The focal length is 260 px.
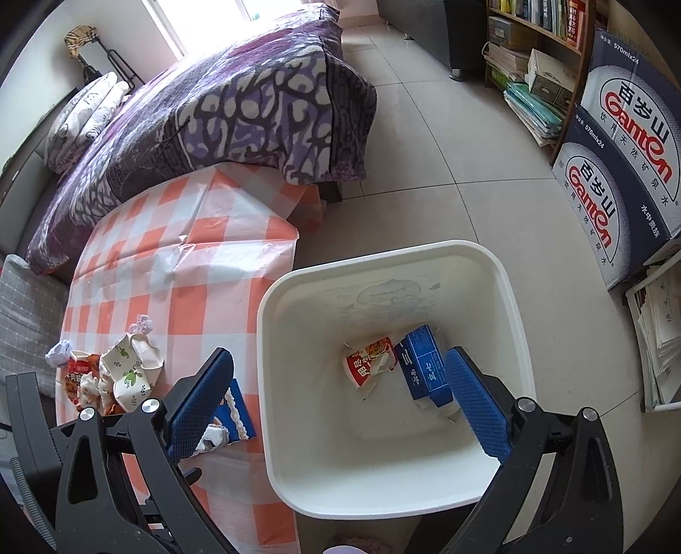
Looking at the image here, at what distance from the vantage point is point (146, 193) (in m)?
0.401

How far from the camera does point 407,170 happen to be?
60.2cm

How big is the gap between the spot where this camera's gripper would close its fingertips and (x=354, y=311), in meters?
0.193

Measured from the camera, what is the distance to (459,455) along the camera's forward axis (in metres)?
0.224

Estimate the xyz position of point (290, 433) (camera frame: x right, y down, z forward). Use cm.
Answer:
(-4.7, 14.6, 21.4)

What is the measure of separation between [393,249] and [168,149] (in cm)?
49.4

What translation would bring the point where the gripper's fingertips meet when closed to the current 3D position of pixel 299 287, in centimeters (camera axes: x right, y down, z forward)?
(-4.1, -2.8, 11.8)

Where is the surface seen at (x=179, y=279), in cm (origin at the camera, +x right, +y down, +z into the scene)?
(-19.0, 0.2, 26.8)

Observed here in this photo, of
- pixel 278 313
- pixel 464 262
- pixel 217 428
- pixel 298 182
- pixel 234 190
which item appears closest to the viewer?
pixel 217 428

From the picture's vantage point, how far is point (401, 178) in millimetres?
594

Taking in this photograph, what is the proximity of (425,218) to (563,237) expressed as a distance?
1.141ft

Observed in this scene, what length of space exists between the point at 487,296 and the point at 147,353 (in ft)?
1.169

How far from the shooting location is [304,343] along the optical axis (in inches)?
11.87

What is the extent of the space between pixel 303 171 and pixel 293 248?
17.7 cm

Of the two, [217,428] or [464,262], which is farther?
[464,262]

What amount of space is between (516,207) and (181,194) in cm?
68.6

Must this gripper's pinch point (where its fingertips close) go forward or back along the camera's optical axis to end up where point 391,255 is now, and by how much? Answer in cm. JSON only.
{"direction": "forward", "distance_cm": 9.6}

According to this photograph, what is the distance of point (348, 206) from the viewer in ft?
1.938

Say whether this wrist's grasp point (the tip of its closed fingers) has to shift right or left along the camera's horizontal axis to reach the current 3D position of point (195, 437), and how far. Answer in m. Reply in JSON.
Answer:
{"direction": "left", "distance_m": 0.051}

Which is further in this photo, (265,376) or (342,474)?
(342,474)

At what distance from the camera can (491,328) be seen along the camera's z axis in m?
0.222

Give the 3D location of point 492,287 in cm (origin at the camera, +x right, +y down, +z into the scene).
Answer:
(13.6, 0.8, 20.8)

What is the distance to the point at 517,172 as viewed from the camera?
53.1 centimetres

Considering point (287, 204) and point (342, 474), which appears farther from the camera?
point (287, 204)

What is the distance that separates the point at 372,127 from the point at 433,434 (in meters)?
0.794

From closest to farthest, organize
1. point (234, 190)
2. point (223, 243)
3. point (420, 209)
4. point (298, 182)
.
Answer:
point (223, 243)
point (234, 190)
point (298, 182)
point (420, 209)

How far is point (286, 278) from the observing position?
0.239 meters
